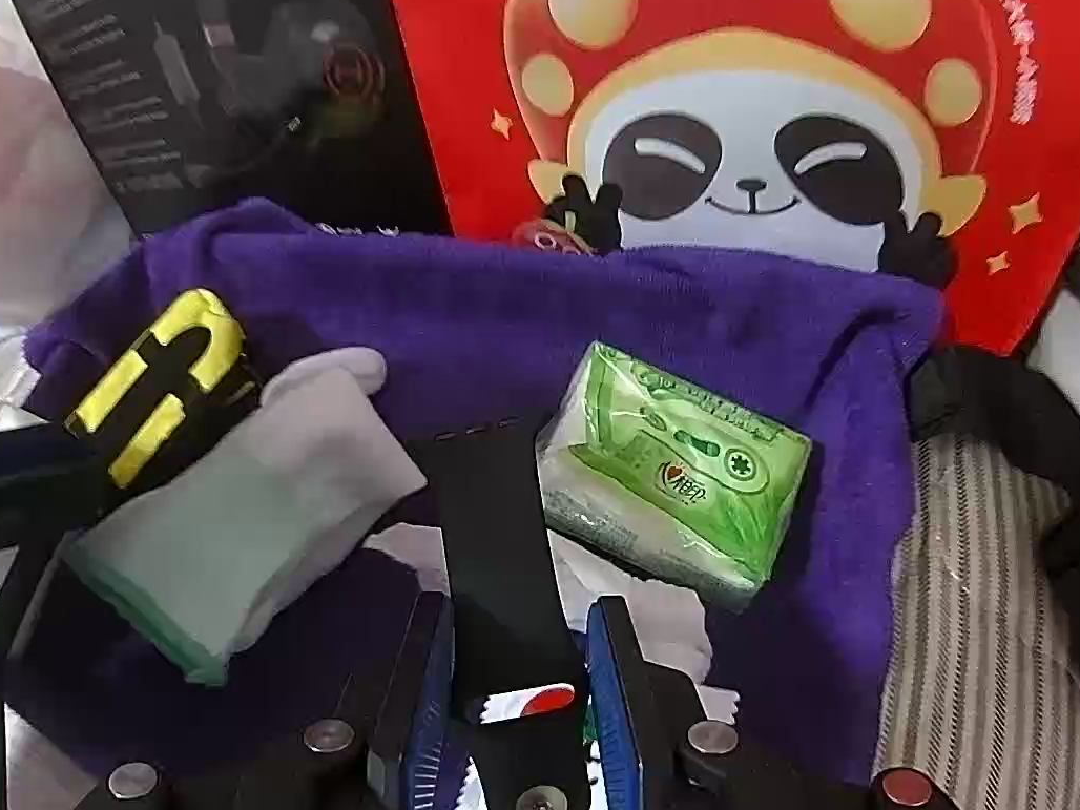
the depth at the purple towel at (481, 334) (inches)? Roughly 9.3 in.
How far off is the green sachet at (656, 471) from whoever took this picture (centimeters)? It's about 17.1 cm away.
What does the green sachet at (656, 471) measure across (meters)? About 0.072 m, judging by the image.
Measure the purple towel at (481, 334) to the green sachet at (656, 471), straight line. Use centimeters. Around 9.5 cm, point to point.
